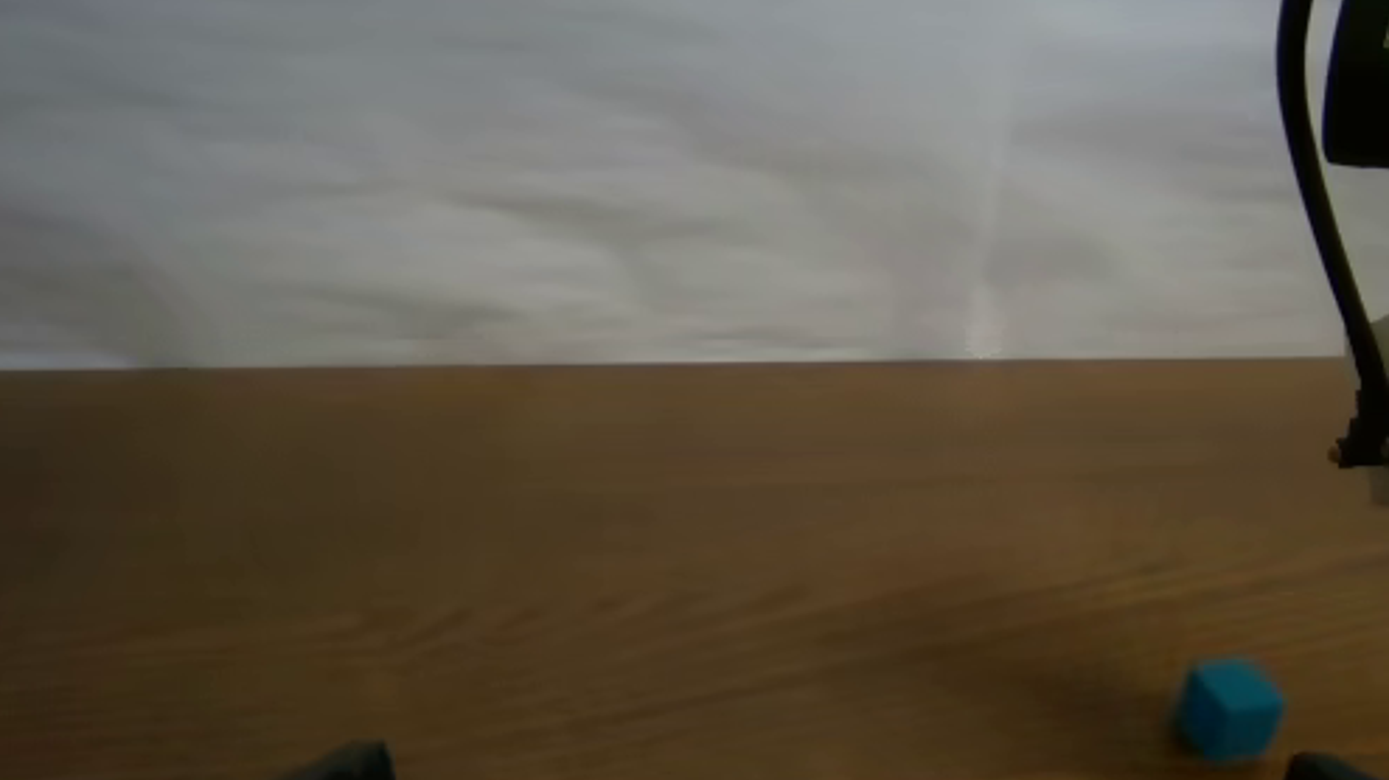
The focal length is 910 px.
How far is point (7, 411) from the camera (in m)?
0.501
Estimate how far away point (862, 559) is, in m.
0.448
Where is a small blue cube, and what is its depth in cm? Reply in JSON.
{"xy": [1227, 711], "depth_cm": 34.0}
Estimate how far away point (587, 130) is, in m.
0.541
